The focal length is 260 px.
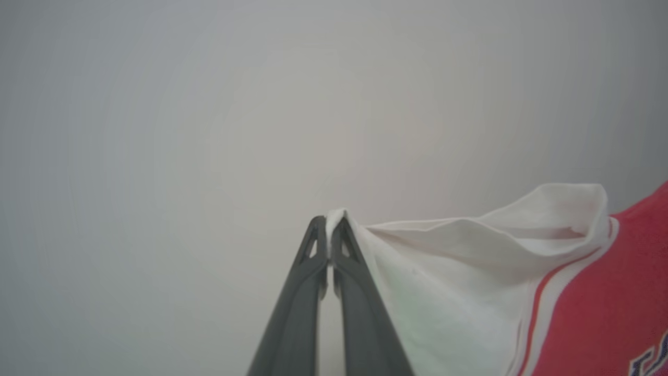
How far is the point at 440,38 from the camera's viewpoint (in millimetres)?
393

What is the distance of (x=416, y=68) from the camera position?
0.386 metres

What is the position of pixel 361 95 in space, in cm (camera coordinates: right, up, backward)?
(4.2, 12.4, -37.3)

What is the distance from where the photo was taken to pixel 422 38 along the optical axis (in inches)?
15.37

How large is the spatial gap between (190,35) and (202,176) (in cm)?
18.7

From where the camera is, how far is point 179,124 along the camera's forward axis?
13.04 inches

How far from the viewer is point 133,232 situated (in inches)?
12.88

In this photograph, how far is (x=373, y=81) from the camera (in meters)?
0.374

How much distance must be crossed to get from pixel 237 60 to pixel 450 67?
314 millimetres

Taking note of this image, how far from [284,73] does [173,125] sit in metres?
0.161

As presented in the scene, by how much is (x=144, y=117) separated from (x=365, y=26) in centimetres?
33.1

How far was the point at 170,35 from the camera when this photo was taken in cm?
32.9

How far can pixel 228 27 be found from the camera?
0.342m

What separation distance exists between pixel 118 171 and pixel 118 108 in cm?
8.0

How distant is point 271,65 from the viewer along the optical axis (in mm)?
350

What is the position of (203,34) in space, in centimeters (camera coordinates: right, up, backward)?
(-17.2, 19.6, -33.6)

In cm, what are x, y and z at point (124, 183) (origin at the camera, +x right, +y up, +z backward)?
(-26.8, -0.3, -32.4)

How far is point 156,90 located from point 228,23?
0.130 m
